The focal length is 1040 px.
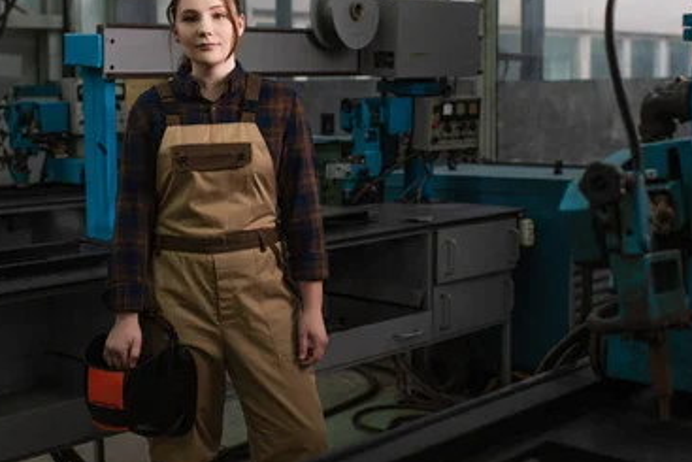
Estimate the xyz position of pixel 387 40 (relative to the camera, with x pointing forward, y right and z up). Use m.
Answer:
(3.23, 0.13, 0.59)

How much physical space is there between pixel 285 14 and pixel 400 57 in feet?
7.29

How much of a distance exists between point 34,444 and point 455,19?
1914 millimetres

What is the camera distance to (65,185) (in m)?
4.63

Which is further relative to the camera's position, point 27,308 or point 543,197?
point 543,197

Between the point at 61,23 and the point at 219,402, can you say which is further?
the point at 61,23

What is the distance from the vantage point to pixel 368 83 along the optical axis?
4.93 m

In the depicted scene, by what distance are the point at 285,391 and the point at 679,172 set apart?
0.80 metres

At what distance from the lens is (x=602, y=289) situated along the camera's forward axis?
12.0ft

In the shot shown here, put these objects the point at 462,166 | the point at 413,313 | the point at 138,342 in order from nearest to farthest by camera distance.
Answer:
the point at 138,342 → the point at 413,313 → the point at 462,166

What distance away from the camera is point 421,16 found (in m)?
3.29

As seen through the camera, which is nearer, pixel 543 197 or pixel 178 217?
pixel 178 217

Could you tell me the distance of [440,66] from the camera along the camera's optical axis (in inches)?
132

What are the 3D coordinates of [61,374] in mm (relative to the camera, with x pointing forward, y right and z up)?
(2786, -766, -386)

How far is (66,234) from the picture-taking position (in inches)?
172

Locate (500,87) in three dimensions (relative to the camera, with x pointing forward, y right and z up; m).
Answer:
(4.41, 0.65, 0.60)

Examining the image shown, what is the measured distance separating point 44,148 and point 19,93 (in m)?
0.49

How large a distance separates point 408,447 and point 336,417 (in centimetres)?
238

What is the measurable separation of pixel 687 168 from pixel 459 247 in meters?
1.89

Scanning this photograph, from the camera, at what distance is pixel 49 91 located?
473 centimetres

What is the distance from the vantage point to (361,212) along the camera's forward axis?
3.19 metres

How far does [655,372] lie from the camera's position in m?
1.36

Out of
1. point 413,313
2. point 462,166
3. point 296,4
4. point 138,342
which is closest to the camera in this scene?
point 138,342
